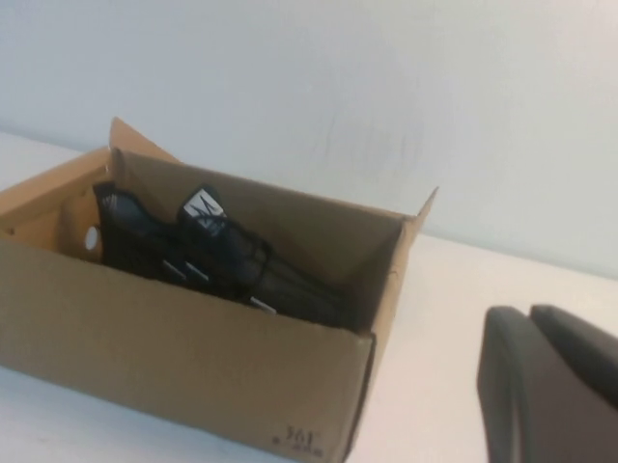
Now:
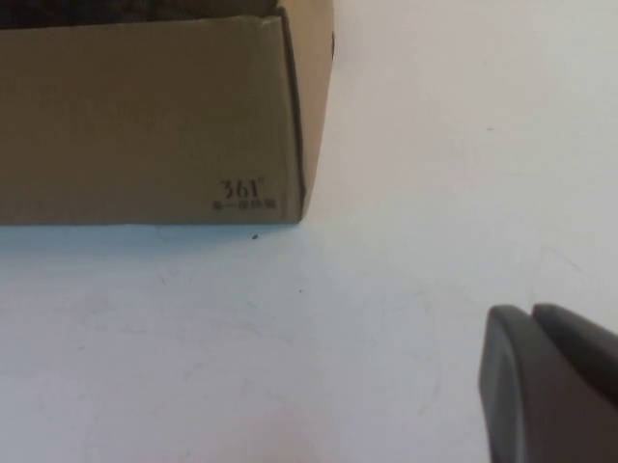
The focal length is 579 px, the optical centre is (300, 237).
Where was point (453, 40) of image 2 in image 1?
hidden
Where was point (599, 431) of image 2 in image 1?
on the gripper
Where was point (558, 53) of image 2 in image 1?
hidden
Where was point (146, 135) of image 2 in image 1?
[246, 378]
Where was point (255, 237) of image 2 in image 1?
out of view
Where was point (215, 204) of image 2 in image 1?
[275, 439]
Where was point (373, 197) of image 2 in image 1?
out of view
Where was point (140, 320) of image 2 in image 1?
out of view
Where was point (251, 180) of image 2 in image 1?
[309, 432]
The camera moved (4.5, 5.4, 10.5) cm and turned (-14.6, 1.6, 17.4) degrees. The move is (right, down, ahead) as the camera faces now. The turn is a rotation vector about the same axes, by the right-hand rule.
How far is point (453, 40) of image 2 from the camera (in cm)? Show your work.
In image 1: hidden, so can't triangulate
Depth by eye ~ 49.9 cm
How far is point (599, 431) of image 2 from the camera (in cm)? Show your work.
In image 1: it moves with the camera, so can't triangulate
Depth by eye ~ 7.3 cm
